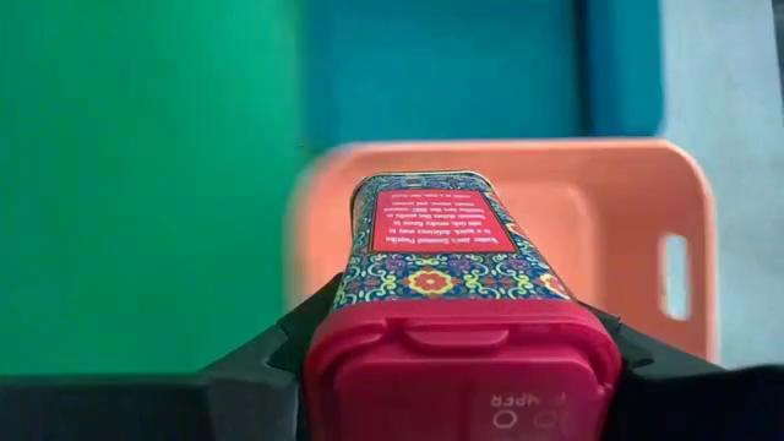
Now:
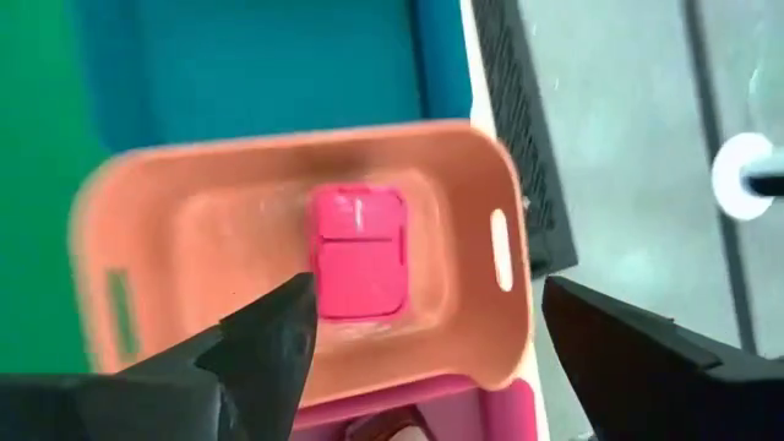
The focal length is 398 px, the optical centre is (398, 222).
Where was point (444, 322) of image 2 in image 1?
hidden
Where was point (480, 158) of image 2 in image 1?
[671, 180]
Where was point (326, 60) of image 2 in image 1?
[487, 64]
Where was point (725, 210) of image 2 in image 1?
out of view
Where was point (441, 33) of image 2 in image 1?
[617, 43]
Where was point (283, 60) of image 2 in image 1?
[446, 61]
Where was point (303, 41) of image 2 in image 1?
[466, 43]
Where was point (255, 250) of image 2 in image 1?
hidden
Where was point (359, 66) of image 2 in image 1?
[519, 72]
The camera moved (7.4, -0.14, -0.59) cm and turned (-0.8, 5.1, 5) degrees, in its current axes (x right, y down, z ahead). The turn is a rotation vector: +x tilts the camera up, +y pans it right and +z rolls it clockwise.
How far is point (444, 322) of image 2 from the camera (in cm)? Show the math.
Same point in image 1: hidden, so can't triangulate
Depth by eye ≈ 28.2 cm
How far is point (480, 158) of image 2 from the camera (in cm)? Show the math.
Same point in image 1: (671, 180)
Lens distortion: small
Corrected for the turn = (671, 180) rotated by (0.8, -5.1, -5) degrees = (618, 156)
Parallax in x = 618 - 480 = 138 px
Pixels from centre = 618 - 398 = 220 px
Depth = (focal length · move right - pixels from centre · move ahead) / parallax = (398 · 7.4 - 220 · (-0.59)) / 138 = (2945.2 - (-129.8)) / 138 = 3075 / 138 = 22.3 cm
